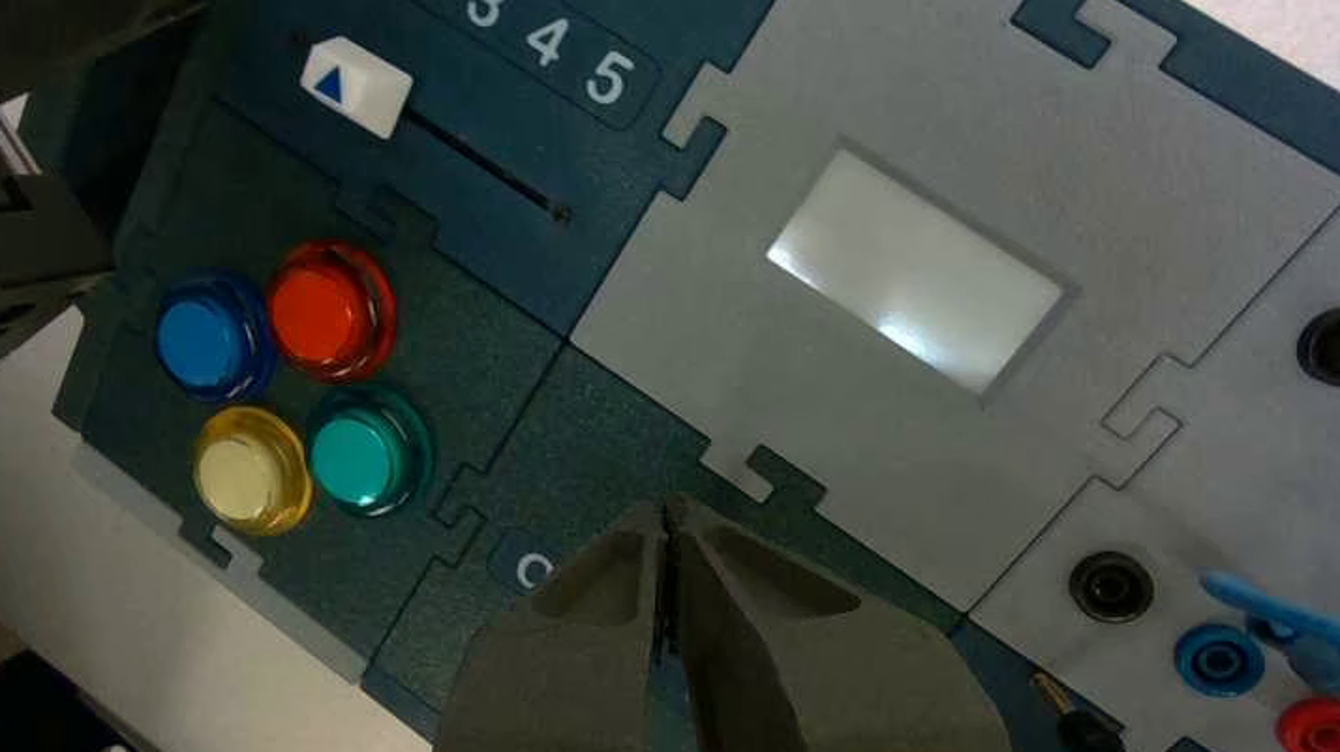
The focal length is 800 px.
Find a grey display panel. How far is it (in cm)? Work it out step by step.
Position in the image: (913, 270)
Edge pixels: (787, 458), (1119, 4)
Apparent size = √((1119 - 787)² + (458 - 4)²) = 562 px
True size ≈ 9.9 cm
Distance = focal length · true size / apparent size = 800 · 9.9 / 562 = 14.1 cm
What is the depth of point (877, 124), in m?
0.148
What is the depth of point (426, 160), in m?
0.171
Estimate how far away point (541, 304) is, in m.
0.171
